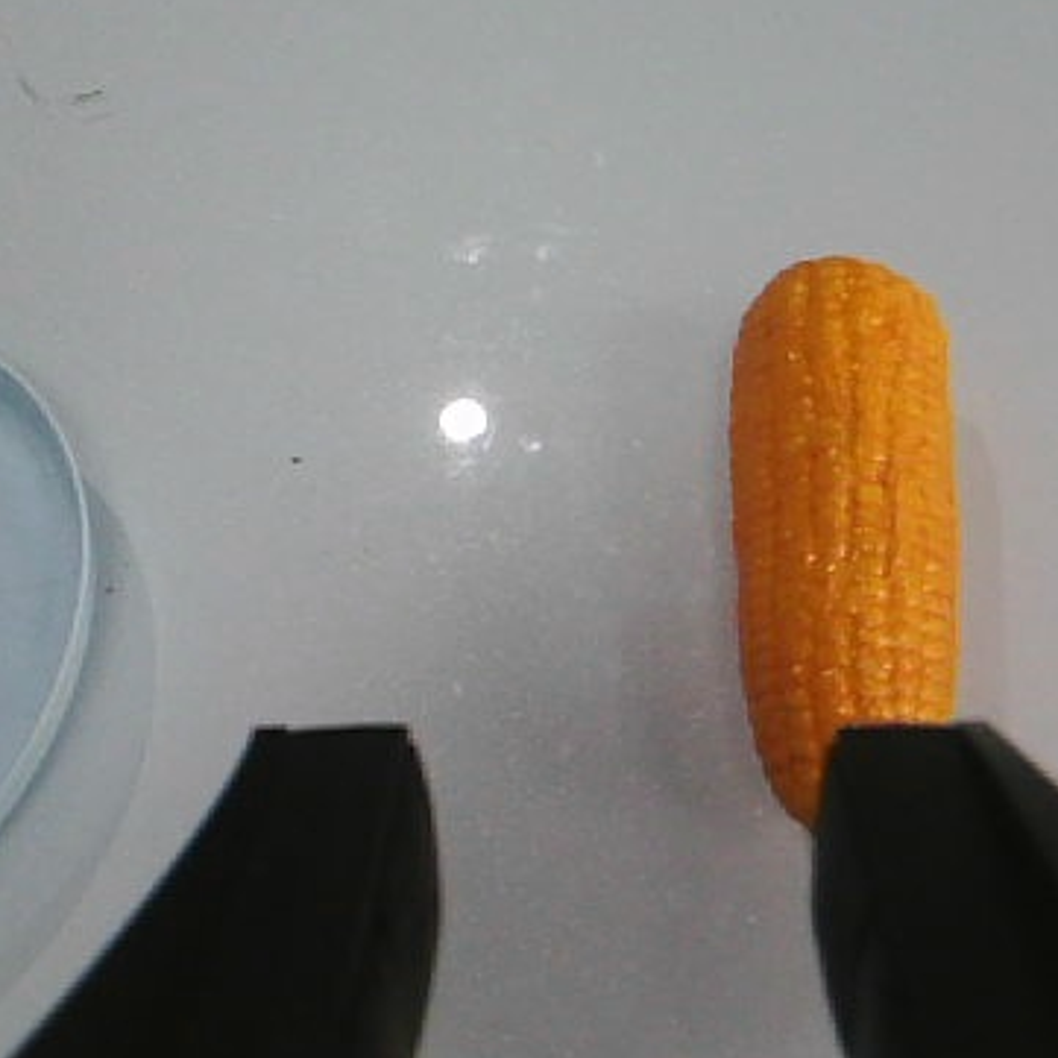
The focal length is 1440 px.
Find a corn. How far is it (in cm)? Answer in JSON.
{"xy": [842, 449], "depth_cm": 30.9}
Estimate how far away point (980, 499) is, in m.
0.35
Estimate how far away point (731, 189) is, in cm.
40.1
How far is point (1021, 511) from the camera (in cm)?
34.3
